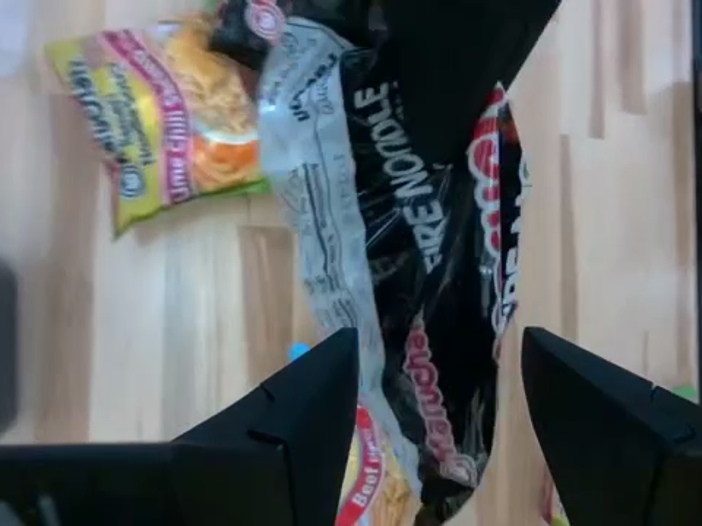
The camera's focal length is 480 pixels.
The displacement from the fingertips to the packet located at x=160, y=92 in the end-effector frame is 15.7cm to the left, 5.8cm up and 21.4cm forward.
